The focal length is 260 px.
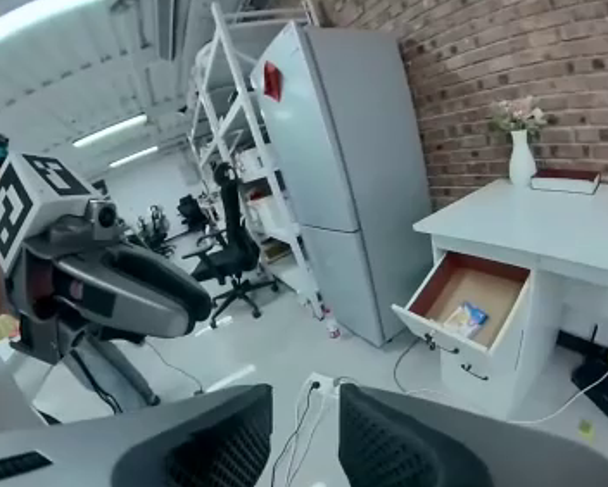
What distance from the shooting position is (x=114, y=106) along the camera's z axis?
332.1 centimetres

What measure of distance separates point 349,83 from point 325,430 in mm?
1516

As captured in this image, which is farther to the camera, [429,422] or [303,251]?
[303,251]

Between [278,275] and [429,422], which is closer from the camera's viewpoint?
[429,422]

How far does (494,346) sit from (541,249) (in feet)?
0.840

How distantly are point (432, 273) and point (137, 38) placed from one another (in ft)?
11.440

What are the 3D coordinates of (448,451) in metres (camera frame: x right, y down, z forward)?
(0.038, 0.054, 0.052)

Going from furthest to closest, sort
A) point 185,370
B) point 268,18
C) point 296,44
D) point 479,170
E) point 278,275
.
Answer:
point 278,275, point 185,370, point 268,18, point 479,170, point 296,44

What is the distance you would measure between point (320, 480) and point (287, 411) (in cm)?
39.9

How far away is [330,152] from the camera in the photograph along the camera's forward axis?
1027 millimetres

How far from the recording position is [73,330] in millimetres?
167

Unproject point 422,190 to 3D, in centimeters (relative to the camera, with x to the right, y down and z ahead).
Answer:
(62.8, -28.2, 130.9)

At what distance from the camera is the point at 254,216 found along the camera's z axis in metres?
2.201

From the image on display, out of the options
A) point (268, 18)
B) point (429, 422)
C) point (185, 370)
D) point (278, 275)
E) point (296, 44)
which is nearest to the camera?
point (429, 422)

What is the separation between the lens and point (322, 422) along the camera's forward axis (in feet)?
3.469

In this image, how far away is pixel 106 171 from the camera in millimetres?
4152

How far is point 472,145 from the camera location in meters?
1.083

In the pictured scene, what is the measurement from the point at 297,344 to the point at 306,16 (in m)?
2.171

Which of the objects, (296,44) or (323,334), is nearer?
(296,44)

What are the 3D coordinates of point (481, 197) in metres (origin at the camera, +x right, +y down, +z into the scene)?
(0.667, -0.176, 0.872)

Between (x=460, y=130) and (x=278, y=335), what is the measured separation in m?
1.655

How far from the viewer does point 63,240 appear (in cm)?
15.0

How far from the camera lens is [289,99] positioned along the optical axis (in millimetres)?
1085
